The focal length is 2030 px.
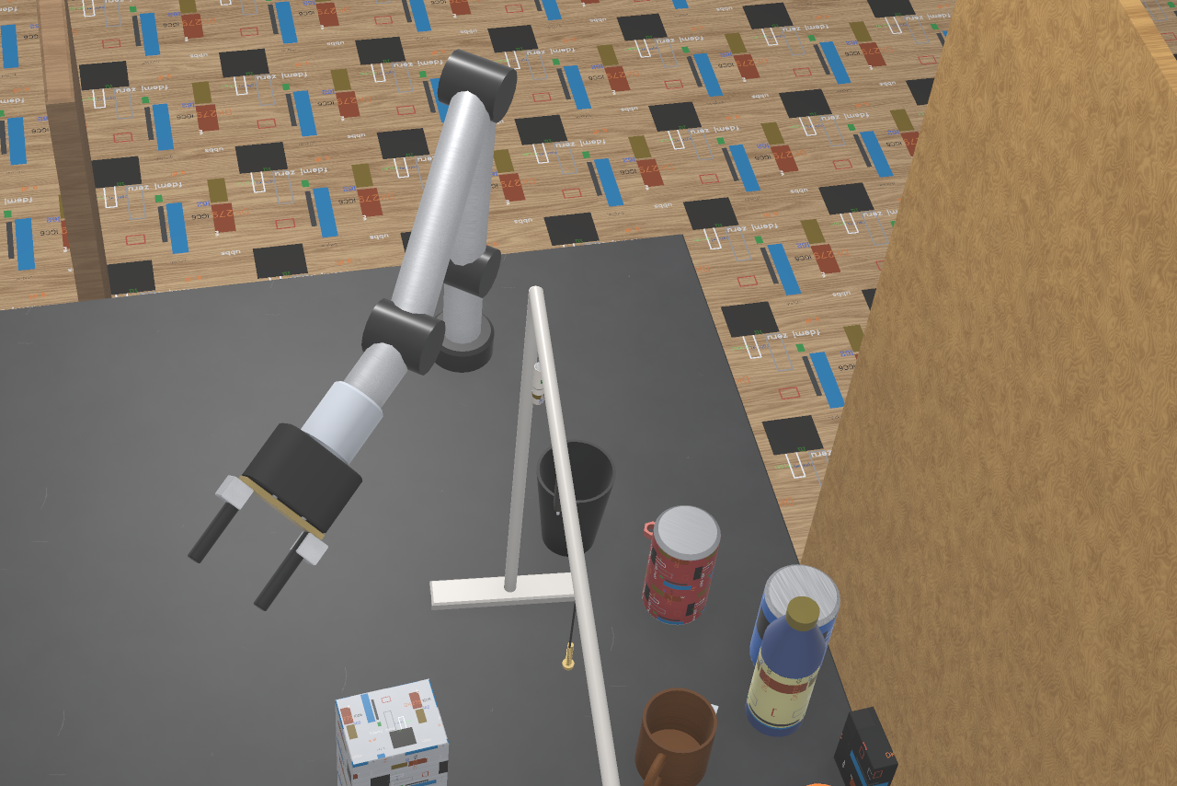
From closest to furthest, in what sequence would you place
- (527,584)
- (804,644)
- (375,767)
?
1. (375,767)
2. (804,644)
3. (527,584)

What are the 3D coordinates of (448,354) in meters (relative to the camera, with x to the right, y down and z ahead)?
(-0.153, -0.042, 2.219)

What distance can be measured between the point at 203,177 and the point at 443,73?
6.135ft

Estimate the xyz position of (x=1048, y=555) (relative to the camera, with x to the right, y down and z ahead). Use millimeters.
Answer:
(493, 174, 2176)

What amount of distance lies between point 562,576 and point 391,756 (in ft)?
1.227

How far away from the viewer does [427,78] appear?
3.956 meters

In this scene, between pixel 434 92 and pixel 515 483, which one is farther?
pixel 434 92

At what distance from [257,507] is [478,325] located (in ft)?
1.036

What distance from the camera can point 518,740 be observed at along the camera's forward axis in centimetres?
195.4

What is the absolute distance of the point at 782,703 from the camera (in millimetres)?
1932

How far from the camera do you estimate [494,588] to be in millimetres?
2050

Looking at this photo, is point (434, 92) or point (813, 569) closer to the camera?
point (813, 569)

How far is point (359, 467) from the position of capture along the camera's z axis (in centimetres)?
214.9

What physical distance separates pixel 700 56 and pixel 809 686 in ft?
7.685

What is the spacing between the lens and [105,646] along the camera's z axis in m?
1.984

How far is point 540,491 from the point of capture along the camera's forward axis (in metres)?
2.031

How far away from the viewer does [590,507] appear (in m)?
2.019
